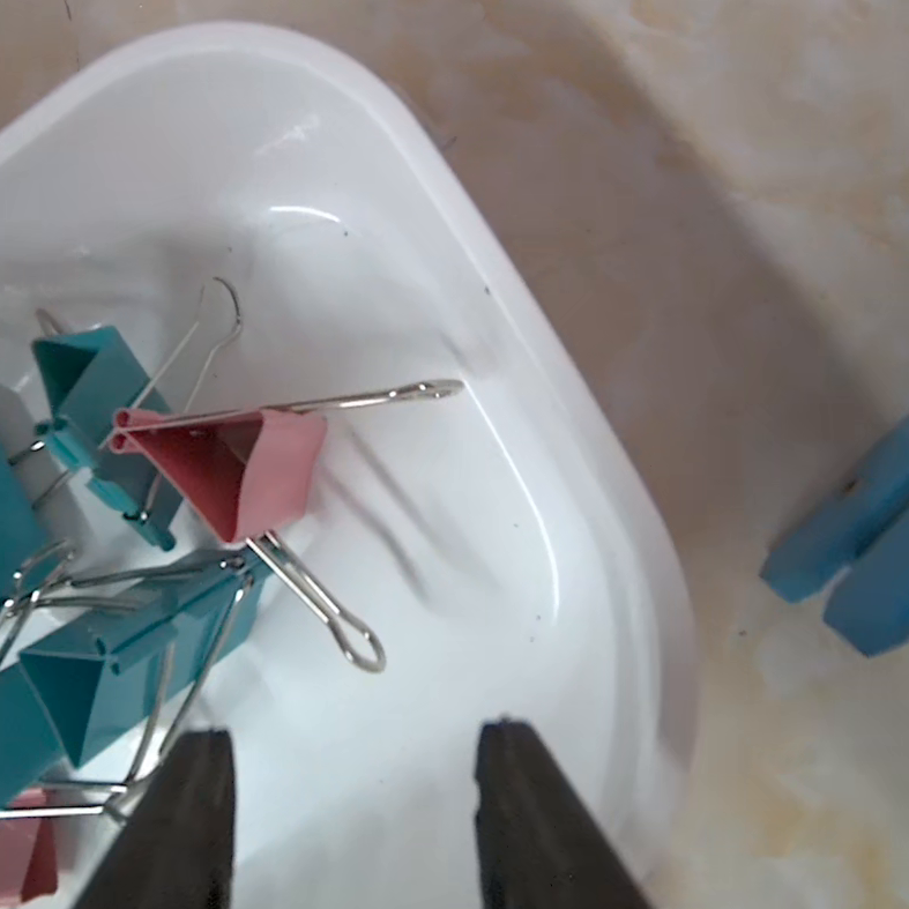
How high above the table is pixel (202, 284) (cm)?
0.0
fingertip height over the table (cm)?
10.0
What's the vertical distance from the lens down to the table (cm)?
19.8
